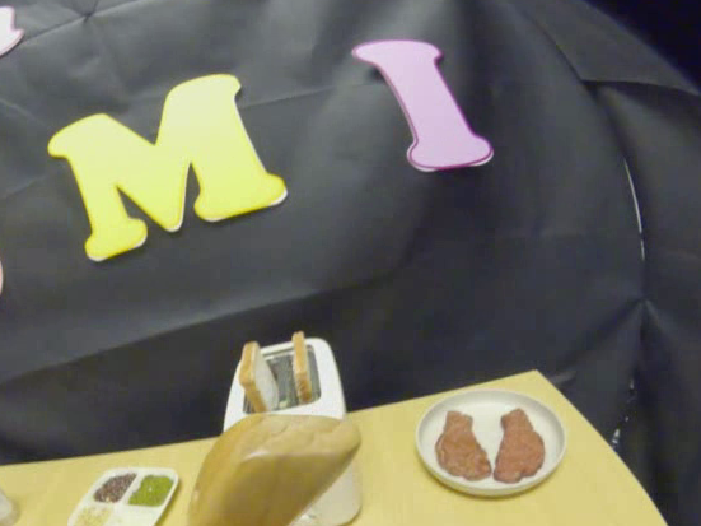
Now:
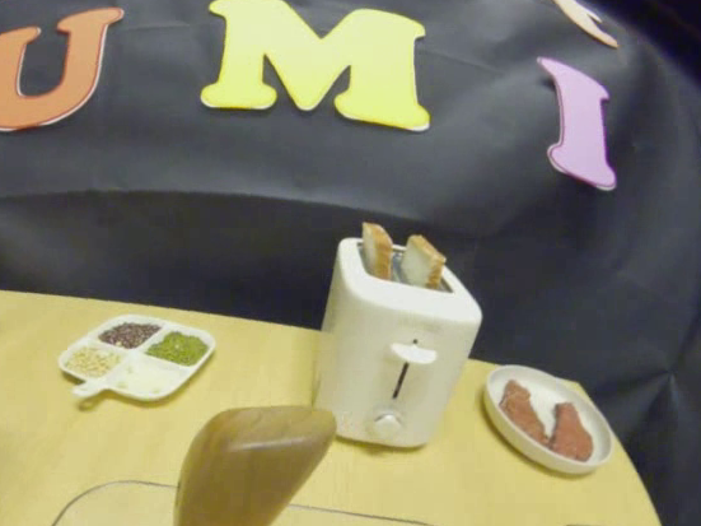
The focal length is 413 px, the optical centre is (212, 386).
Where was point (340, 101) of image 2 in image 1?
[199, 206]
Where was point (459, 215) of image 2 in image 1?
[353, 269]
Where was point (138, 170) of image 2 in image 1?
[71, 336]
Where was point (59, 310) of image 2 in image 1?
[59, 480]
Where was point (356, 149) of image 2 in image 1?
[235, 247]
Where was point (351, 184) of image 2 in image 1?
[245, 283]
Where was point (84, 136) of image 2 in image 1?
[16, 317]
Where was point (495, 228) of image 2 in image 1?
[394, 261]
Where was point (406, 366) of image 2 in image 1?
hidden
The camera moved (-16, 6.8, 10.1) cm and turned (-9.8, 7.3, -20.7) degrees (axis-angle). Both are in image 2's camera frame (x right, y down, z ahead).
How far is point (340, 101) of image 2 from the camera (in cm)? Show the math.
In image 1: (199, 206)
Lens distortion: too large to triangulate
Depth: about 46.8 cm
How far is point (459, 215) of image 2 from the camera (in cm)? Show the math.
In image 1: (353, 269)
Lens distortion: too large to triangulate
Depth: about 52.6 cm
